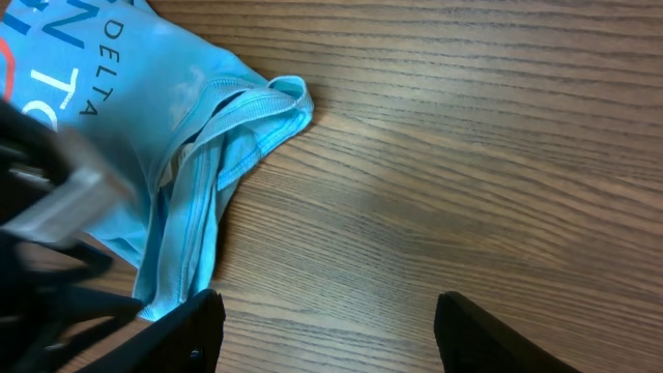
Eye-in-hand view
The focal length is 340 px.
Can you tell me whether point (x=591, y=113) or point (x=227, y=251) is closer to the camera?
Answer: Point (x=591, y=113)
how far away is point (x=254, y=120) from the camera in this shot
Answer: 25.4cm
Tell me the distance from the viewpoint to point (x=429, y=104).
Answer: 23.9cm
So how far away from us is point (x=361, y=68) in this picture?
Answer: 24.5cm
Tell me the distance from the viewpoint to point (x=617, y=257).
Answer: 22.9cm
how about point (x=153, y=72), is it farther than 60cm from the camera
Answer: No
